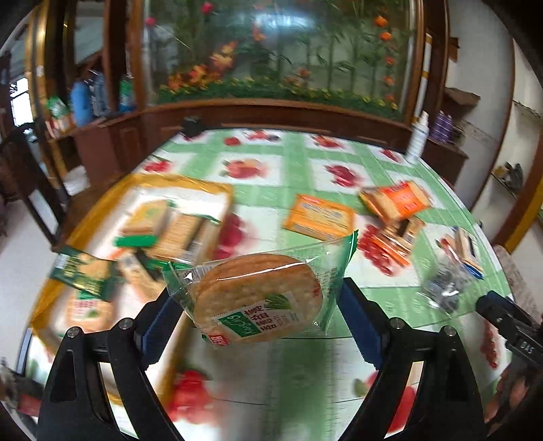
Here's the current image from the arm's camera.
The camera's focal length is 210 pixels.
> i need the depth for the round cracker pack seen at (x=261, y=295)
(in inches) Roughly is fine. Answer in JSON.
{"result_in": 4}
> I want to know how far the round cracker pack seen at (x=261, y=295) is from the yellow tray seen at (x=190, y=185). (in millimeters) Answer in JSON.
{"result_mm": 255}
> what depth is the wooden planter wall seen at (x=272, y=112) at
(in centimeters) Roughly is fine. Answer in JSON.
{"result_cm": 112}
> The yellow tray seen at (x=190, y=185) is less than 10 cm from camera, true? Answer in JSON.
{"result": false}
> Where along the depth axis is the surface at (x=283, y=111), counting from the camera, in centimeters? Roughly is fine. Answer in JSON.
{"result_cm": 111}
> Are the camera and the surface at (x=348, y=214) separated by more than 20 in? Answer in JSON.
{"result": false}
